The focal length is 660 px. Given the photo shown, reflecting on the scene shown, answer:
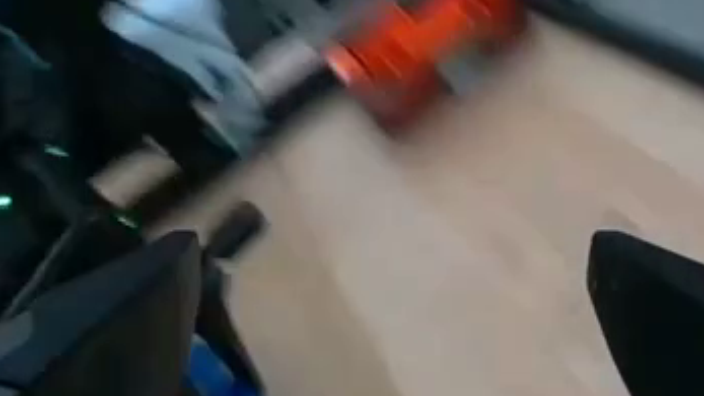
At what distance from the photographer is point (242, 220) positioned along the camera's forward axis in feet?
1.328

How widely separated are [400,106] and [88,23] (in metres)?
0.297

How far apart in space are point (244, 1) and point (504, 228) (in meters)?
2.642

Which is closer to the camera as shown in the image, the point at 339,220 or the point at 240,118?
the point at 339,220

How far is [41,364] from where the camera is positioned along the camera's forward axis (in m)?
0.062

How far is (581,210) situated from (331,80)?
35.0 centimetres

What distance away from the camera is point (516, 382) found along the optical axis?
40.5cm

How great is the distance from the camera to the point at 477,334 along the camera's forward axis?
44.0 cm

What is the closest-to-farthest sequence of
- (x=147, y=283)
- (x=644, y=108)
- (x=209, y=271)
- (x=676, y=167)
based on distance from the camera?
(x=147, y=283) → (x=209, y=271) → (x=676, y=167) → (x=644, y=108)

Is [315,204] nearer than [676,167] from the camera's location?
No

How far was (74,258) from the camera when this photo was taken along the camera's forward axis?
37.4 cm

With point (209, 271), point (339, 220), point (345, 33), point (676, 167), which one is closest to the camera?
point (209, 271)

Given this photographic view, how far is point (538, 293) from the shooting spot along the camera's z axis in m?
0.438

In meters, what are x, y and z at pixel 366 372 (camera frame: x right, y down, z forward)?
(0.009, 0.120, 0.466)

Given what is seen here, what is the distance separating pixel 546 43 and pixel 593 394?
1.120ft

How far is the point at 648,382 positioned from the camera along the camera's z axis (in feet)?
0.306

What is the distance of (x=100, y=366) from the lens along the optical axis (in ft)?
0.235

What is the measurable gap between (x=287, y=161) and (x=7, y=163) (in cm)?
35.7

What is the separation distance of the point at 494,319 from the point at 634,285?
356 millimetres

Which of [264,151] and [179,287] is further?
[264,151]

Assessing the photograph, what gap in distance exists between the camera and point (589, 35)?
0.576m

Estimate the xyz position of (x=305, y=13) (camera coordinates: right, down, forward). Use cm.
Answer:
(-22.1, -86.6, 300.0)

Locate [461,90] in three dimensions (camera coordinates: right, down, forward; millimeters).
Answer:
(102, -102, 611)
